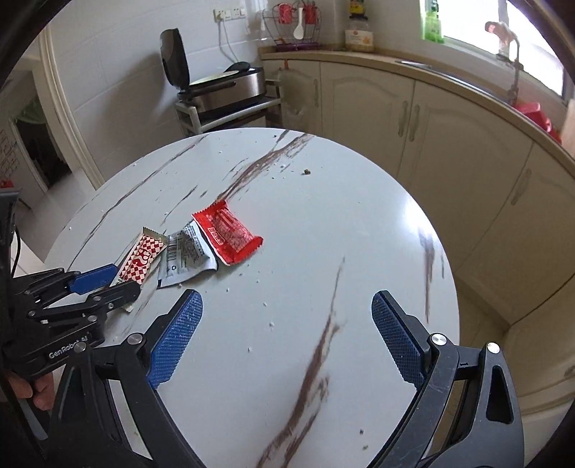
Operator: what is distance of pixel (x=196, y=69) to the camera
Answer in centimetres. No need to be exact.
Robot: 79cm
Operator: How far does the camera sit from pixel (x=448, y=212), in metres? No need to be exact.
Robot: 0.66m
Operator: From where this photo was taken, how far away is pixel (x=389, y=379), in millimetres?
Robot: 108mm
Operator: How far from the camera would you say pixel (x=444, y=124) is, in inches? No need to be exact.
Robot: 20in
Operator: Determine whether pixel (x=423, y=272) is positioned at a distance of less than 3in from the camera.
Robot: No
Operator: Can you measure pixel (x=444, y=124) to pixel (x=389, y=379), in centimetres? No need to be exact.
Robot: 72cm
